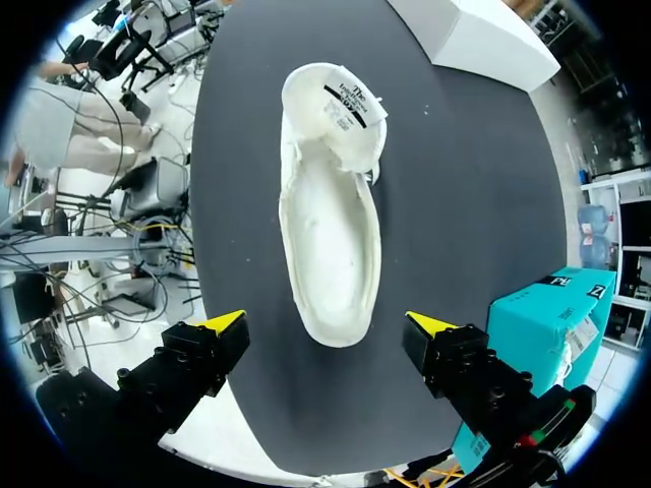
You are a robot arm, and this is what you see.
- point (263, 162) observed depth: 25.3 centimeters
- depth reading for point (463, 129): 24.6 centimeters
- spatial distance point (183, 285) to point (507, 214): 112.2 centimeters
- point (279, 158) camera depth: 25.2 centimeters
